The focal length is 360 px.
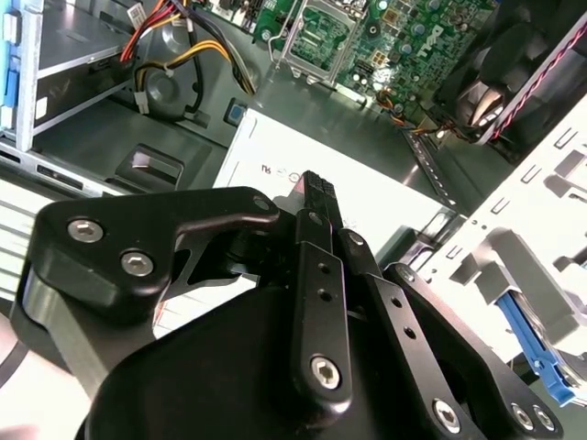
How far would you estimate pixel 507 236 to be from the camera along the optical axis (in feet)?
1.329

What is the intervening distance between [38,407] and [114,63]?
1.144ft

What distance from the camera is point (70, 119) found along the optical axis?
27.8 cm

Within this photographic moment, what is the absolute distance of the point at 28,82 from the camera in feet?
0.611

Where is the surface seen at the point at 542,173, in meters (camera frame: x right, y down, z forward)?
(0.130, -0.023, 0.187)

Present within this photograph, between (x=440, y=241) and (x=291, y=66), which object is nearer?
(x=440, y=241)

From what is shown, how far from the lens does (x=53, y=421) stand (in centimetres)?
36.9

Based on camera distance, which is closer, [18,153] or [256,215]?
[256,215]

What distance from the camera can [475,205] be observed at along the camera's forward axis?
205 millimetres

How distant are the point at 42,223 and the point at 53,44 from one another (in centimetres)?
22.1

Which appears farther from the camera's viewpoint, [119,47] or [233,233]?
[119,47]

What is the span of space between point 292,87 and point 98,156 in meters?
0.148

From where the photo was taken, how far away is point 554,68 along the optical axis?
0.561 feet

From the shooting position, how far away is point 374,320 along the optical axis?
0.089 metres

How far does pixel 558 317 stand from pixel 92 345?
1.203ft

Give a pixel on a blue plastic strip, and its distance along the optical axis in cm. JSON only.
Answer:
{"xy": [540, 360], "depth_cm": 33.8}

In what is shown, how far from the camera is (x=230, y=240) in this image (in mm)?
109

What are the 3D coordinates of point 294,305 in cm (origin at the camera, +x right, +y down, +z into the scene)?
(0.1, 1.9, 7.7)
